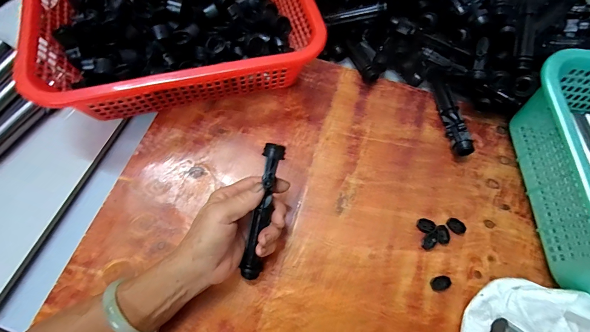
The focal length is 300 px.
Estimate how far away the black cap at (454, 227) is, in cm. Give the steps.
Opposite edges: (447, 220), (465, 232)
Real size ~ 2.6 cm
Apparent size = sqrt((465 - 447)**2 + (232 - 220)**2) = 22 px
Depth = focal length * real size / apparent size = 300 * 2.6 / 22 = 35.5 cm
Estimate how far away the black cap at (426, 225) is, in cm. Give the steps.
Opposite edges: (417, 221), (434, 230)
Real size ~ 2.3 cm
Apparent size = sqrt((434 - 417)**2 + (230 - 221)**2) = 19 px
Depth = focal length * real size / apparent size = 300 * 2.3 / 19 = 36.3 cm
